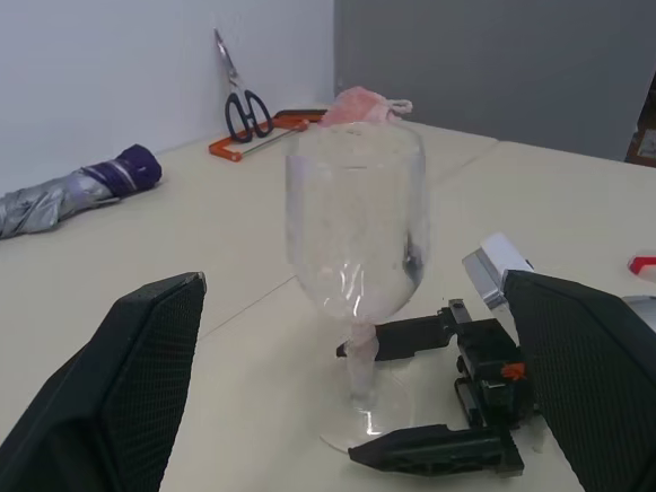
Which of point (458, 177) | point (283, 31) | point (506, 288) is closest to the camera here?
point (506, 288)

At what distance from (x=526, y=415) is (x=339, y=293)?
14.1cm

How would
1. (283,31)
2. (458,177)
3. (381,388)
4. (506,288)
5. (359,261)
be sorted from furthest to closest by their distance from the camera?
(283,31)
(458,177)
(381,388)
(359,261)
(506,288)

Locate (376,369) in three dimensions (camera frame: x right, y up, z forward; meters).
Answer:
(0.033, -0.084, 0.303)

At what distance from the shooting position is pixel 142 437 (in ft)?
0.220

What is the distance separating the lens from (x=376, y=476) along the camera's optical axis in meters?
0.237

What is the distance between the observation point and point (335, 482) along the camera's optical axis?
23.5 cm

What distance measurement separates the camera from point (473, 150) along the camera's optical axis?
2.262ft

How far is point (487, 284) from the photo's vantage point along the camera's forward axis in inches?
8.76

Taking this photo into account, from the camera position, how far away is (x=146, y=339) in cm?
6.9

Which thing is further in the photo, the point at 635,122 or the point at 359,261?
the point at 635,122

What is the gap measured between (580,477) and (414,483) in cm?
17.8

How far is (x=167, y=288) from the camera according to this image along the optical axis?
0.084 metres

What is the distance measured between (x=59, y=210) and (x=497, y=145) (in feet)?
2.041

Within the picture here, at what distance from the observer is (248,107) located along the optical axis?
0.744 m

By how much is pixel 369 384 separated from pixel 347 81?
801 mm

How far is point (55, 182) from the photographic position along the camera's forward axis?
508mm

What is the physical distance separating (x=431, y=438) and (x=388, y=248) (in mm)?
106

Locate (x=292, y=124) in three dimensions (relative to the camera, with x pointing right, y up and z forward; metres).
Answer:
(-0.062, 0.215, 0.790)

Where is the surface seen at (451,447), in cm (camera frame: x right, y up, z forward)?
(6.1, -10.0, 22.1)

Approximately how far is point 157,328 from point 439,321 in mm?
267

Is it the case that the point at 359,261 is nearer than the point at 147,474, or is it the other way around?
the point at 147,474

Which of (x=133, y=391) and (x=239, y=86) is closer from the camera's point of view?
(x=133, y=391)
